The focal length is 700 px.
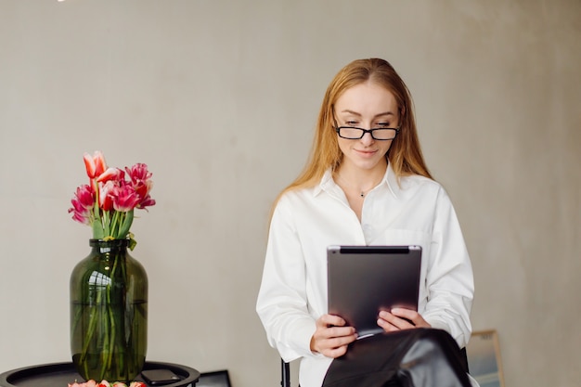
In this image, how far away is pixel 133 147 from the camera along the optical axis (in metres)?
2.56

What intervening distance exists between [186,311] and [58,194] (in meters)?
0.67

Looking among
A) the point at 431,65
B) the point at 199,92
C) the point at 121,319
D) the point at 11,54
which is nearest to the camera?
the point at 121,319

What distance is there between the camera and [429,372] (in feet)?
4.45

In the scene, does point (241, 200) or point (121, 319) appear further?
point (241, 200)

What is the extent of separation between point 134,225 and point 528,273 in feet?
7.79

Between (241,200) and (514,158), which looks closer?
(241,200)

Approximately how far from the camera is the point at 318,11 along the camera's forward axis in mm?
3129

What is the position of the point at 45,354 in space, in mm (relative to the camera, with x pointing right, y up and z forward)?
(-836, -547, 2367)

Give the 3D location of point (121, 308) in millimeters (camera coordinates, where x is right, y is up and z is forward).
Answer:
(-453, -308, 1860)

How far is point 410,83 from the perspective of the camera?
3.48 metres

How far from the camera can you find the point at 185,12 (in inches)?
107

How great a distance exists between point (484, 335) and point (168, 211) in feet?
6.31

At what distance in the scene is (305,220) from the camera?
6.70 feet

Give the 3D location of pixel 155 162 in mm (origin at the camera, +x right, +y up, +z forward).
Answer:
(-508, 115, 2615)

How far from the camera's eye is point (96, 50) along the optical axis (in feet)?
8.13

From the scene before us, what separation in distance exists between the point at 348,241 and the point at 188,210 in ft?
2.94

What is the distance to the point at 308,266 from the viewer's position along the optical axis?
203cm

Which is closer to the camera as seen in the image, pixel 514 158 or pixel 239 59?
pixel 239 59

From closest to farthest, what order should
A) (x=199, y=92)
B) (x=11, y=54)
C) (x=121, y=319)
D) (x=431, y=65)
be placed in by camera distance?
(x=121, y=319), (x=11, y=54), (x=199, y=92), (x=431, y=65)

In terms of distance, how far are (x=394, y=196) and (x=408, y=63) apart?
62.4 inches

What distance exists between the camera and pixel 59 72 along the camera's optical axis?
2402mm

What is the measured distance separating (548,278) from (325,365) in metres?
2.50
